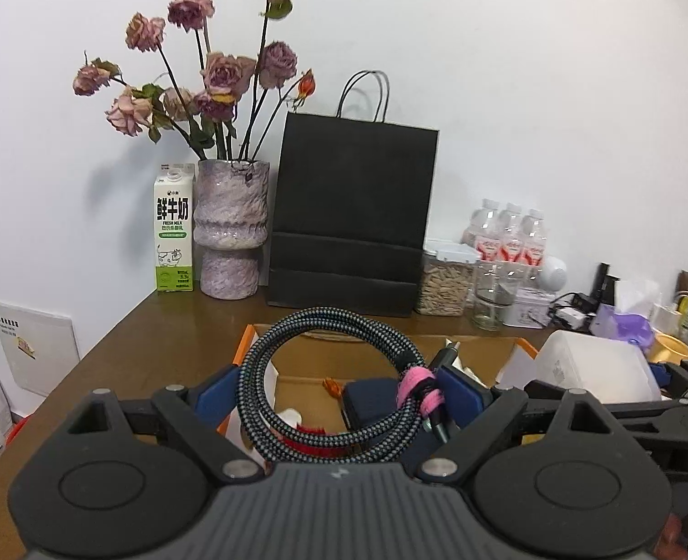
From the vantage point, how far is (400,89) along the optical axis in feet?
1.916

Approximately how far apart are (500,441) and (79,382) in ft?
1.386

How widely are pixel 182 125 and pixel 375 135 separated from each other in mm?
326

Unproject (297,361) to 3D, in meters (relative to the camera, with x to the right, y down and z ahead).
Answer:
(-0.052, 0.091, 0.372)

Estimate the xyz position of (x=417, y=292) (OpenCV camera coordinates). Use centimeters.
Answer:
(13.3, 2.3, 60.9)

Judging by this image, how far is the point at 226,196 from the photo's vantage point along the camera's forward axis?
51.0cm

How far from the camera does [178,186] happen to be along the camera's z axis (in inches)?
20.81

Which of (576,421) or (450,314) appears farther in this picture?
(450,314)

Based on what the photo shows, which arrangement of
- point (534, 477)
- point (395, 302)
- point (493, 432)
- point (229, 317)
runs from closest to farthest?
point (534, 477) < point (493, 432) < point (229, 317) < point (395, 302)

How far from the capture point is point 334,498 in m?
0.050

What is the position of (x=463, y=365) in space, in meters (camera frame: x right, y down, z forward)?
(0.147, 0.105, 0.391)

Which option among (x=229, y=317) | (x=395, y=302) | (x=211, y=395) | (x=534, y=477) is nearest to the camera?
(x=534, y=477)

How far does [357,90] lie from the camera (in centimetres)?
58.2

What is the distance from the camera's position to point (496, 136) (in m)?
0.618

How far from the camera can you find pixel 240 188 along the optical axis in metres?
0.514

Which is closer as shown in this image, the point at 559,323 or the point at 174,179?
the point at 174,179

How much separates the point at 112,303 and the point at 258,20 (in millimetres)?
716

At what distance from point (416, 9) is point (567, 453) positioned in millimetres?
763

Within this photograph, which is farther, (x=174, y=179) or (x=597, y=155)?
(x=597, y=155)

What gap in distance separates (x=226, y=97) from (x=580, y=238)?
2.697 feet

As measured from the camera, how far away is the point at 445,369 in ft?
0.436

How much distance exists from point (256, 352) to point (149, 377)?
28.0 centimetres

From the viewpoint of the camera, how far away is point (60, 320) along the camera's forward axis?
2.245ft
